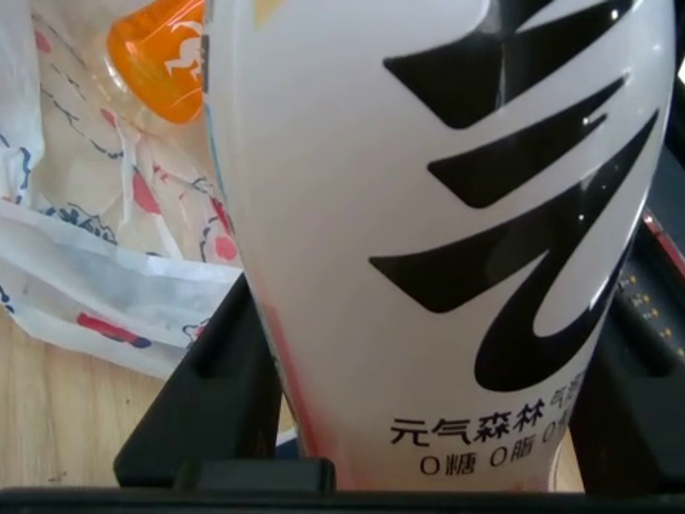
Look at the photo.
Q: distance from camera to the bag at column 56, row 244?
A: 18.8 centimeters
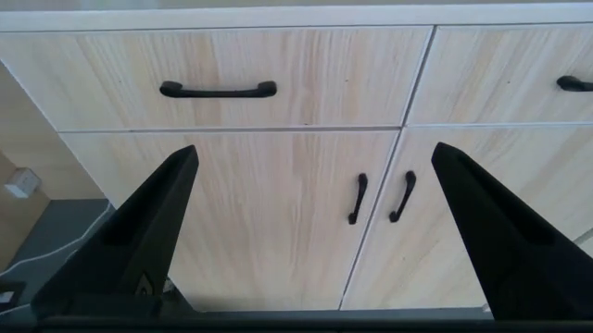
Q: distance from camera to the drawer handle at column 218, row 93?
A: 33.1 centimeters
